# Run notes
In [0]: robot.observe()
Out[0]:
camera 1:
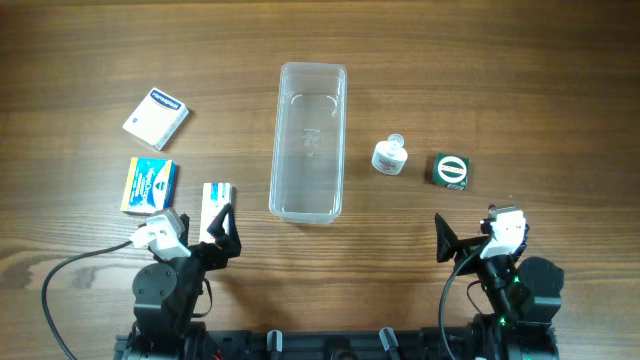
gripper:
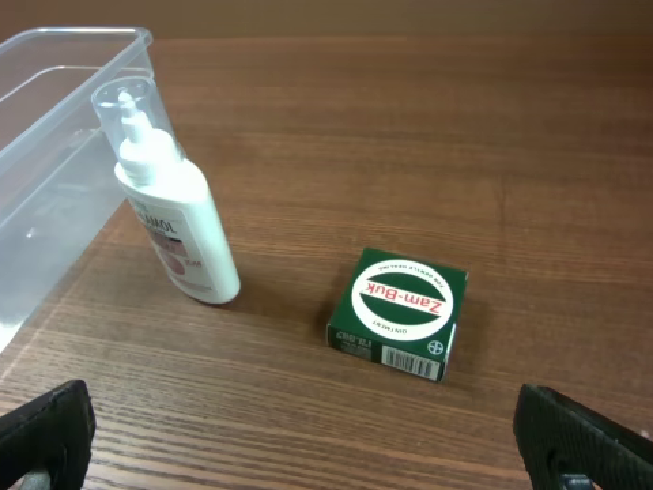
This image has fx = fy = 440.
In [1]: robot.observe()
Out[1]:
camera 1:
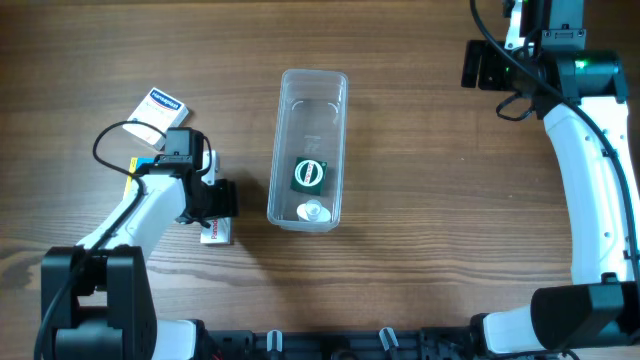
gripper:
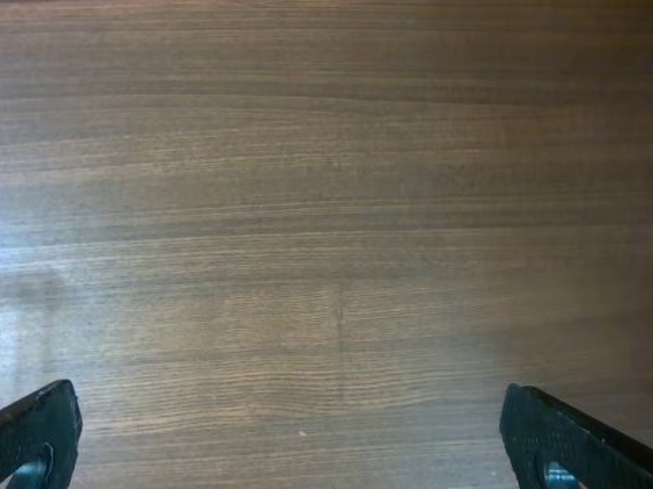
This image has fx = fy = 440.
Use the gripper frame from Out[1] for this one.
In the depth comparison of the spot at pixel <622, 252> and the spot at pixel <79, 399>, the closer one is the spot at pixel <79, 399>.
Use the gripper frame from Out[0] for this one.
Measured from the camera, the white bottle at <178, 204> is 21.8 centimetres away.
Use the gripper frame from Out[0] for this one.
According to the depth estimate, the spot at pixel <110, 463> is 22.2 centimetres from the camera.
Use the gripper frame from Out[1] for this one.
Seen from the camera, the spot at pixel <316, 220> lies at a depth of 37.8 centimetres.
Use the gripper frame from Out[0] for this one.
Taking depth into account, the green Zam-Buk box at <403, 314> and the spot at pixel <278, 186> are 17.3 centimetres apart.
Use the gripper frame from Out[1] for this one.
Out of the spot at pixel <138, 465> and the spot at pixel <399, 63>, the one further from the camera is the spot at pixel <399, 63>.
